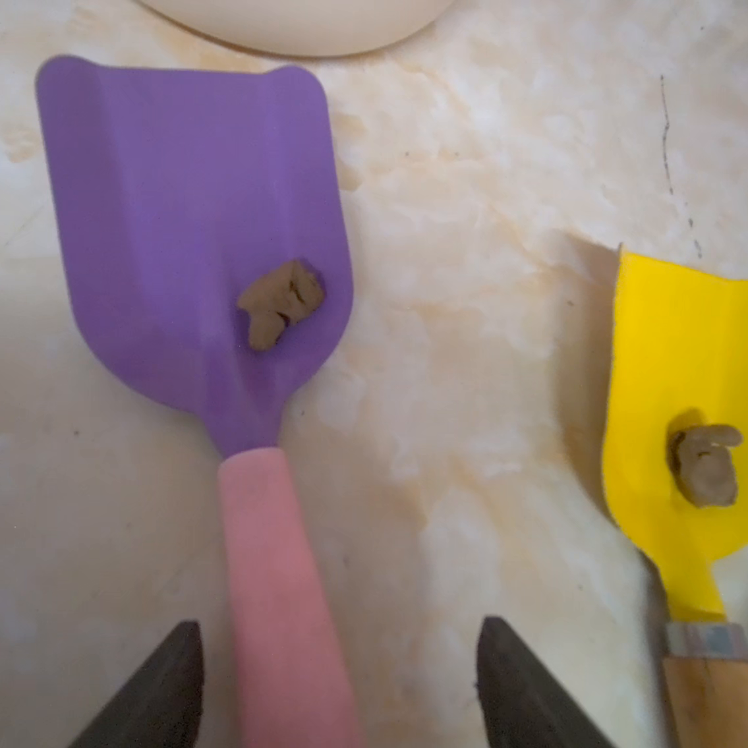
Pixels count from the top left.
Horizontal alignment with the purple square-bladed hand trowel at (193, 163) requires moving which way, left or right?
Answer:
Going by the photo, left.
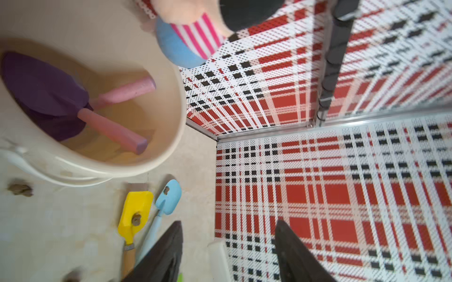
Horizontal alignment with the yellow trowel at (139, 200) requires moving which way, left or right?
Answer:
Going by the photo, left.
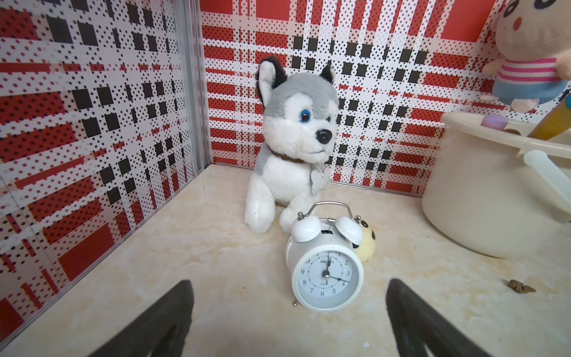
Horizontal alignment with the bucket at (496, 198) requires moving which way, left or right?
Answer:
Going by the photo, right.
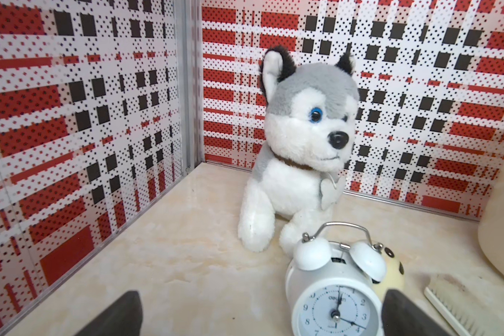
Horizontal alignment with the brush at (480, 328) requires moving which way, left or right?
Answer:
Going by the photo, right.
